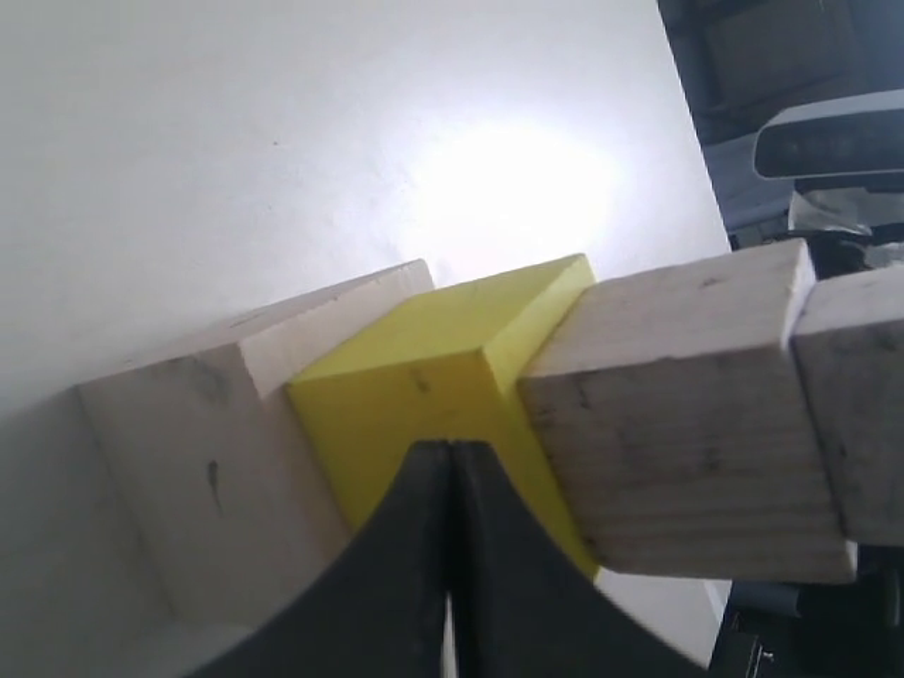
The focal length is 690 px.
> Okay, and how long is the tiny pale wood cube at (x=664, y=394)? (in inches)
2.7 inches.
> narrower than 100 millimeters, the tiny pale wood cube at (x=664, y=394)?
Yes.
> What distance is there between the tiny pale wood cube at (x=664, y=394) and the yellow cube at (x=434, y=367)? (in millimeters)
47 millimeters.
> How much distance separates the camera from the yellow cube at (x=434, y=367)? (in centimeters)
14.5 centimeters.
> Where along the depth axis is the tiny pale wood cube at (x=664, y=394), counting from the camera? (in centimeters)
12.4 centimeters.
